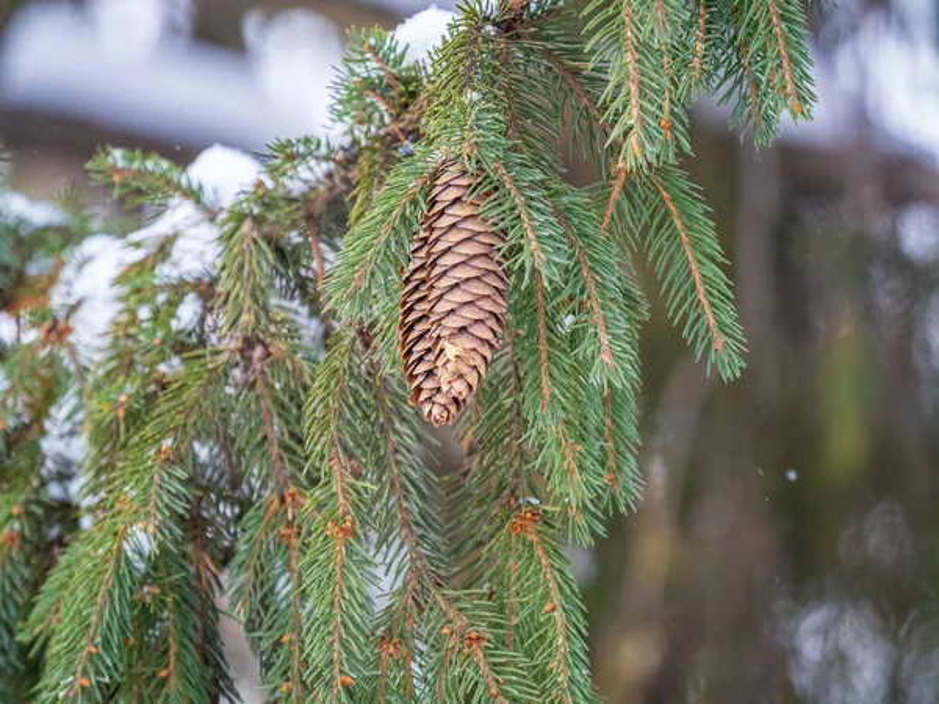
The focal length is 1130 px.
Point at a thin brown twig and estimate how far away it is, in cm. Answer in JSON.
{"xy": [295, 610], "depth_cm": 53.5}
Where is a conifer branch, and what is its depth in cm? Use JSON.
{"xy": [692, 265], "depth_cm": 48.3}
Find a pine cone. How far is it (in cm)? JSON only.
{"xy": [453, 298], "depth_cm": 45.3}
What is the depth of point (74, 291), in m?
0.71
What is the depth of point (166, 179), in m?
0.65
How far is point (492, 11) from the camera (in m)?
0.51
